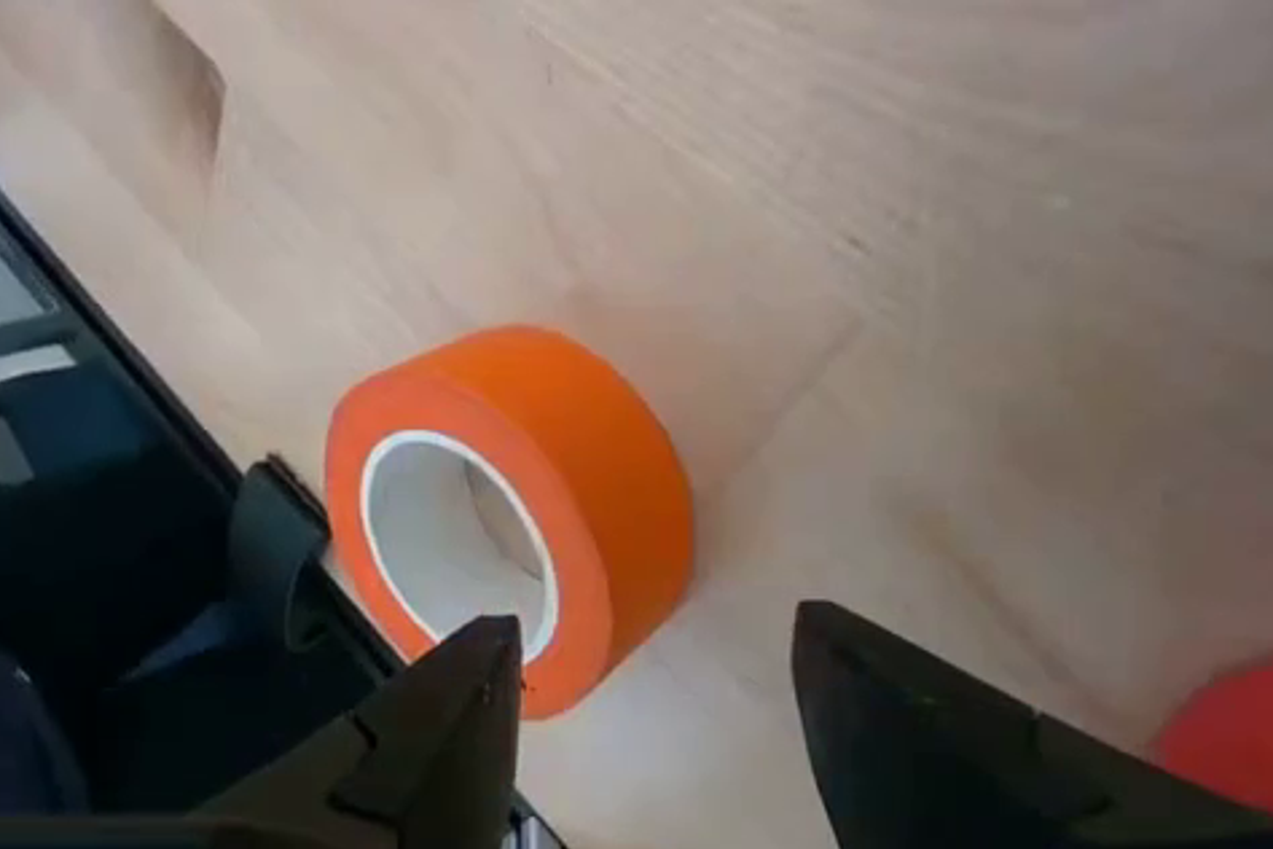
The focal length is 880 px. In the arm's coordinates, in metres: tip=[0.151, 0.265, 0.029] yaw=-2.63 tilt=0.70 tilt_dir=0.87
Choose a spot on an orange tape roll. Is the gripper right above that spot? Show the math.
Orange tape roll: at (506, 417)
Where the gripper would land: (774, 523)
Gap right in the image ≈ -0.032 m
Gap up in the image ≈ 0.017 m
Image right, in the arm's axes = (cos(yaw), sin(yaw)) = (cos(-2.63), sin(-2.63)) = (-0.872, -0.490)
Image up, in the arm's axes = (-sin(yaw), cos(yaw)) = (0.490, -0.872)
Move = gap right × image right + gap up × image up = -0.032 × (-0.872, -0.490) + 0.017 × (0.490, -0.872) = (0.036, 0.001) m
Goal = tip + move = (0.151, 0.265) + (0.036, 0.001) = (0.187, 0.266) m
Distance to move = √(0.036² + 0.001²) = 0.036 m
Lined up (within 0.02 m)? 0.036 ≥ 0.02, so no
